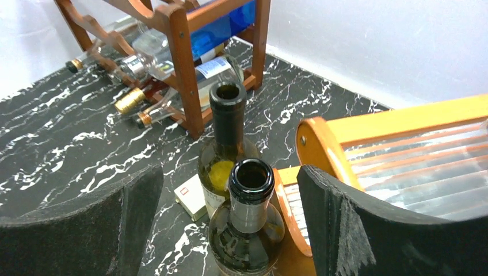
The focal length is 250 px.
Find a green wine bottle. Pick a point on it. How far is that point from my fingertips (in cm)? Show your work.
Where the fingertips would meet: pixel (231, 170), depth ≈ 14.9 cm
Green wine bottle: pixel (228, 148), depth ≈ 23.5 cm
Forward = object depth - fingertip depth = 23.5 - 14.9 = 8.6 cm
Right of the fingertips ≈ -0.7 cm
Down from the fingertips ≈ -1.1 cm
Total distance = √(forward² + right² + down²) = √(8.6² + (-0.7)² + (-1.1)²) = 8.7 cm
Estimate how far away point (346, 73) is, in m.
0.639
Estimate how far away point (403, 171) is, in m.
0.158
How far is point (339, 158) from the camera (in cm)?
13.9
